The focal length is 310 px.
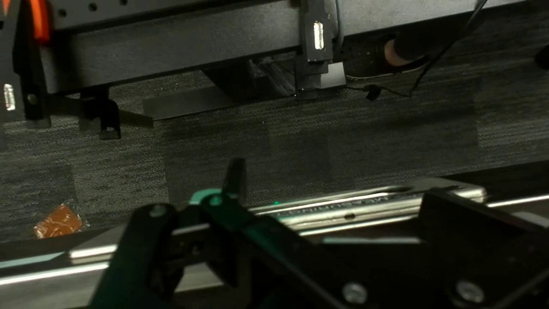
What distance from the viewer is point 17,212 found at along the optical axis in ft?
3.702

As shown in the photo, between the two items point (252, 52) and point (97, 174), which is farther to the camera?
point (97, 174)

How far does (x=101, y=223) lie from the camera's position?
111.2 cm

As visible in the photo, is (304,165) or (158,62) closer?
(158,62)

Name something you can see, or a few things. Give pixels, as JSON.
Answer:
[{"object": "metal handle", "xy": [360, 209]}]

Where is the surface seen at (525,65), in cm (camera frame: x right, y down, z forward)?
(83.3, -29.9, 104.9)

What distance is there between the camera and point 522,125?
104.4 cm

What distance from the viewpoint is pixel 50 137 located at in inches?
44.37

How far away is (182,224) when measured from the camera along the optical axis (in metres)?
0.110

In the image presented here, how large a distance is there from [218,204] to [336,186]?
3.265 feet

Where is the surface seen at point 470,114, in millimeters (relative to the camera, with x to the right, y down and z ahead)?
(654, -136, 1054)

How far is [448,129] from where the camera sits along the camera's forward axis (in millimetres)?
1058

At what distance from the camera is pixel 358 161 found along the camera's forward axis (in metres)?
1.074

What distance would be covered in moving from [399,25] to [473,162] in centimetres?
97.1

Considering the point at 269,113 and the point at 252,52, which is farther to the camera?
the point at 269,113

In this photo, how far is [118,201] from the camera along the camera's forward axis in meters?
1.112

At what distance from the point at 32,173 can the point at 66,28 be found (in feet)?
3.723

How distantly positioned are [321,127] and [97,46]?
0.875 metres
